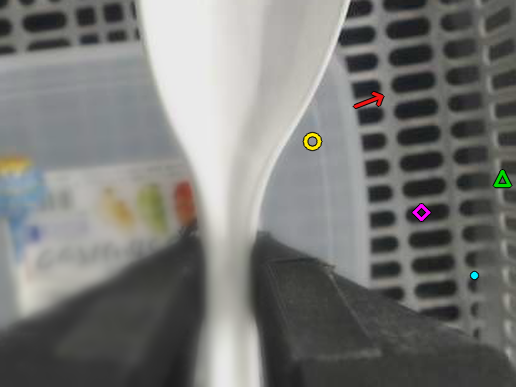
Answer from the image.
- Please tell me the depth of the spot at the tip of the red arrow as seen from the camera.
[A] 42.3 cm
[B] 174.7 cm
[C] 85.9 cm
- A
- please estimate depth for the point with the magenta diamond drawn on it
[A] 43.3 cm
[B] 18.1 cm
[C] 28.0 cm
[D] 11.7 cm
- A
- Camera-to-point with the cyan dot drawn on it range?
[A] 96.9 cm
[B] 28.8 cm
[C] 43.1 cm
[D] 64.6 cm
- C
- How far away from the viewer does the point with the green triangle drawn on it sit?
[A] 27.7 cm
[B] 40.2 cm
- B
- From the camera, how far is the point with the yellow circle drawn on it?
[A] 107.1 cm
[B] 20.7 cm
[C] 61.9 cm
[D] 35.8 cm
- D
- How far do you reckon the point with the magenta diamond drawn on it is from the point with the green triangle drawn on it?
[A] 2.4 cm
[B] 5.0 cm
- B
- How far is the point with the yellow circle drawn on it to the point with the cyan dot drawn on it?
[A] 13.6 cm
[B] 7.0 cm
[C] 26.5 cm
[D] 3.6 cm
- A
